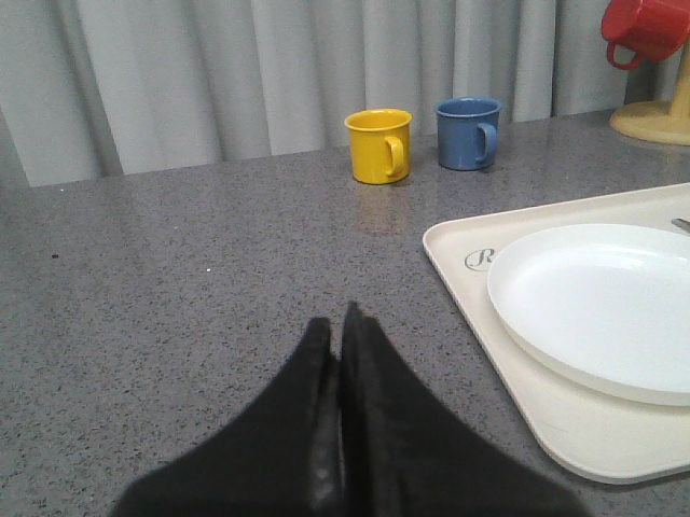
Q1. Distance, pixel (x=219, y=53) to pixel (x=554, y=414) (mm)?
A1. Somewhere around 574 mm.

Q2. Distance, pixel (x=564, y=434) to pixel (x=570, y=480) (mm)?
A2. Somewhere around 27 mm.

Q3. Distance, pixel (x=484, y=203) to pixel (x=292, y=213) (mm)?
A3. Somewhere around 199 mm.

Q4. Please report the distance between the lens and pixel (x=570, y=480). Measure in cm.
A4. Close to 26.1 cm.

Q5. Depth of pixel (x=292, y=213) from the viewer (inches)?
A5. It's about 22.0 in away.

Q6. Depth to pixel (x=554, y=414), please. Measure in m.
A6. Maybe 0.296 m.

